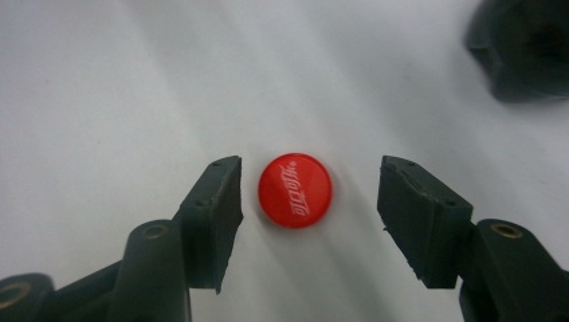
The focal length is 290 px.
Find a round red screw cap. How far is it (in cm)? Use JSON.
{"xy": [295, 183], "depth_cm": 12.1}
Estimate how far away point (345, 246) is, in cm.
12.1
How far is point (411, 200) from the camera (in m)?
0.080
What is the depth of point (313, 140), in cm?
13.0
